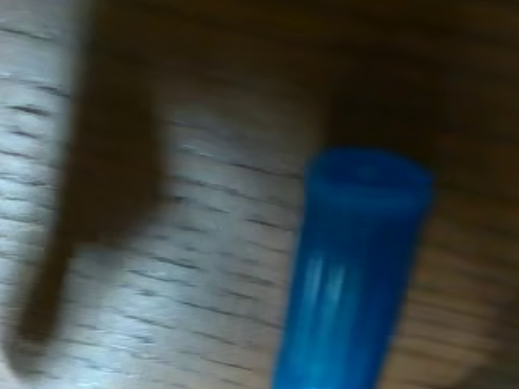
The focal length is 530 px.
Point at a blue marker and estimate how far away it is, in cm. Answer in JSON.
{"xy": [368, 187], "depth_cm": 5.8}
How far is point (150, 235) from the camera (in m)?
0.081
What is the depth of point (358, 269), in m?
0.062
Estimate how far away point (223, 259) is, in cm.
8.2
